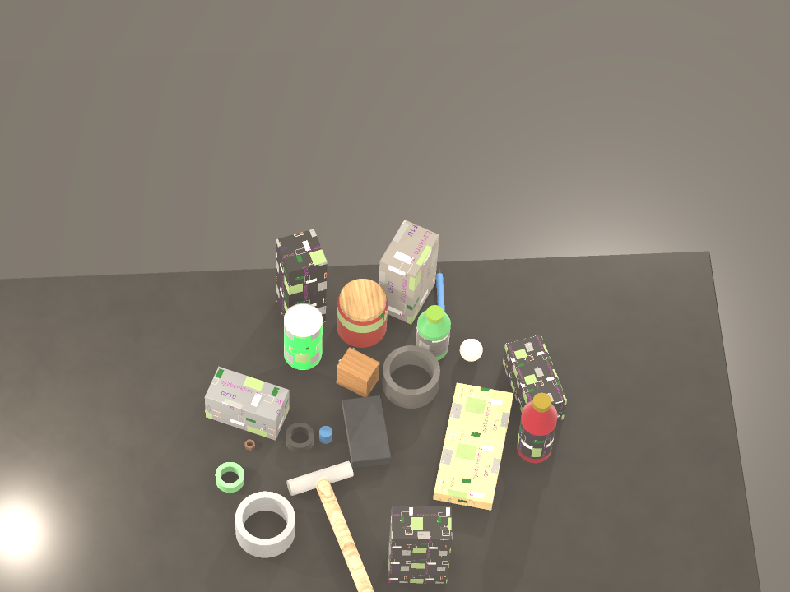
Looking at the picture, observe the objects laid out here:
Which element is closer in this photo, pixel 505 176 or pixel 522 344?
pixel 522 344

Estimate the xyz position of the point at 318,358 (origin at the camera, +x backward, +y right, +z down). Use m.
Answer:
(-4.581, -0.131, 0.107)

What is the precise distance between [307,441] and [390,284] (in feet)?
1.017

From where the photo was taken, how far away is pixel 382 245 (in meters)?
5.822

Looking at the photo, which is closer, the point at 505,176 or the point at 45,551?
the point at 45,551

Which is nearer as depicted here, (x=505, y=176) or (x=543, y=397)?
(x=543, y=397)

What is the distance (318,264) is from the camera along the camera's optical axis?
4467 mm

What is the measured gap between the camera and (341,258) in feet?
19.032

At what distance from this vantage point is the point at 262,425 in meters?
4.487

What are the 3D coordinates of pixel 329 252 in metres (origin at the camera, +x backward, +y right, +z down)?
(-5.809, -0.143, -0.096)

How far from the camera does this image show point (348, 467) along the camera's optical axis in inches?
175.84

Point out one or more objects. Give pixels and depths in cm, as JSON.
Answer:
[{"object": "can", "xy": [303, 336], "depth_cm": 448.9}]

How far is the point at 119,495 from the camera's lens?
4.454 m

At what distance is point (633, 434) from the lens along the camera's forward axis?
454.7cm

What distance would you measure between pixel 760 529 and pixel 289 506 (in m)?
1.444

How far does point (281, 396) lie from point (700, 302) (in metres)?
0.776

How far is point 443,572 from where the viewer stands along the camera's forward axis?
4354 mm

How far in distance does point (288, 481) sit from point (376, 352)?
30.5cm
